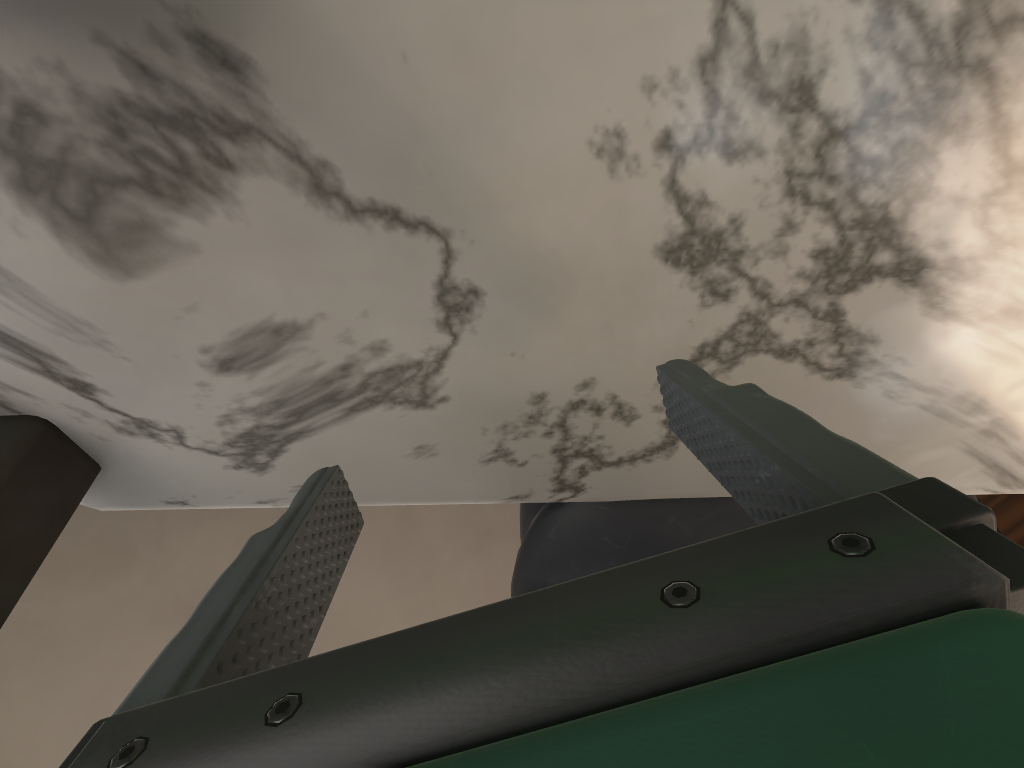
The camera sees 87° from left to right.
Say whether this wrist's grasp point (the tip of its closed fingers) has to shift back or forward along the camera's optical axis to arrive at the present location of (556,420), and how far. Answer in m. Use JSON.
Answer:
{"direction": "forward", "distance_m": 0.069}

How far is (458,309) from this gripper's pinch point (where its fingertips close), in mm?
57

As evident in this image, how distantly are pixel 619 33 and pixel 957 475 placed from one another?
286 millimetres

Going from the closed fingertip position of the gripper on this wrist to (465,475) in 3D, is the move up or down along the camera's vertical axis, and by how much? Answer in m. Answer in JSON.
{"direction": "down", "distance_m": 0.028}

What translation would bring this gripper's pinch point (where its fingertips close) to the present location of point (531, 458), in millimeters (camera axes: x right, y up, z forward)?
(12, -17, 93)

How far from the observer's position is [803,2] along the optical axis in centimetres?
13.2

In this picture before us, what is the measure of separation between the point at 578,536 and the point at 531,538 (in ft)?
0.112

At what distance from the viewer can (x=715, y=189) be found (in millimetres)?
168

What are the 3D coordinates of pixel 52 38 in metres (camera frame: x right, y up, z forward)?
(-0.120, 0.090, 0.141)

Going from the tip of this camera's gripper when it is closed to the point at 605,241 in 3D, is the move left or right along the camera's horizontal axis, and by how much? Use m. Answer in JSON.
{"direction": "right", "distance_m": 0.034}

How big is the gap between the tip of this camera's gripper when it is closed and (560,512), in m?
0.154

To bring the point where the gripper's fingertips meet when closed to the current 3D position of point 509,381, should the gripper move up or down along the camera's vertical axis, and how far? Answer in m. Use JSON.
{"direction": "up", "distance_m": 0.022}

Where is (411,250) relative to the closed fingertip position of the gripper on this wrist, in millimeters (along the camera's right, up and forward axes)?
(-33, 68, 2)

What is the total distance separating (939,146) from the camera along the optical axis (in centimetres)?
15.7

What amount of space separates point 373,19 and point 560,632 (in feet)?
0.483

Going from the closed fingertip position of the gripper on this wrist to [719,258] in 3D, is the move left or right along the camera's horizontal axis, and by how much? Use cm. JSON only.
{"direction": "right", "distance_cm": 7.4}

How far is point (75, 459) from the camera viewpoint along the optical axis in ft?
0.899

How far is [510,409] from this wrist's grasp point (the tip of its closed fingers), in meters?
0.065

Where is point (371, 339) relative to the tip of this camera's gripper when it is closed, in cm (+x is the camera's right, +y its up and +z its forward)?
(-5.5, 3.9, 3.3)

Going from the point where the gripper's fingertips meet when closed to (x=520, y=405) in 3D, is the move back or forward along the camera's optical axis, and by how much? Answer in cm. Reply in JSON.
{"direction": "forward", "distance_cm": 6.2}
